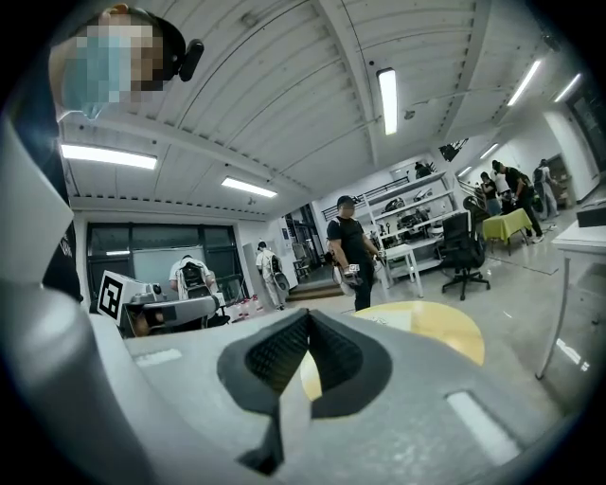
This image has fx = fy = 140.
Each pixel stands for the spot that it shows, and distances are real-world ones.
Query: Please compute the straight-line distance between the spot at column 325, row 177 and the spot at column 330, row 140.
Result: about 1.32 m
Query: Please compute the straight-line distance between the spot at column 311, row 173 and the spot at column 204, row 171.
Result: about 2.32 m
Query: Please compute the straight-line distance between the spot at column 208, row 182 and the spot at column 251, row 161.
Result: about 0.99 m
Query: Let me know the depth of the spot at column 311, row 173.
Result: about 3.30 m
